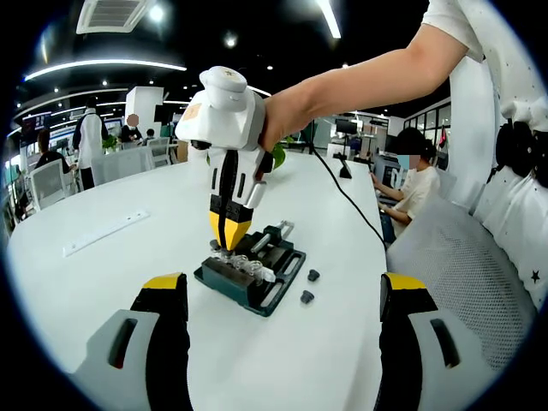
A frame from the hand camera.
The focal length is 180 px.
Depth of the surface at 145,98 from the viewer? Answer in a sentence.
It's about 390.2 cm away.
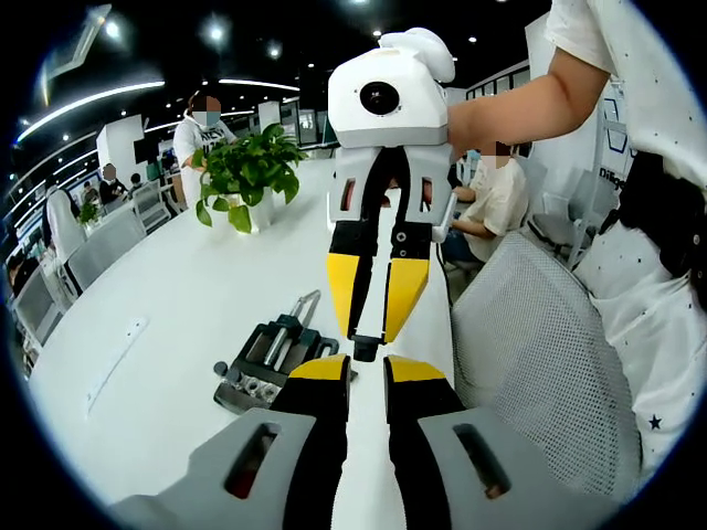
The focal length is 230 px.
Depth of the surface at 376,374 from the viewer? Answer in a sentence.
It's about 27.4 cm away.
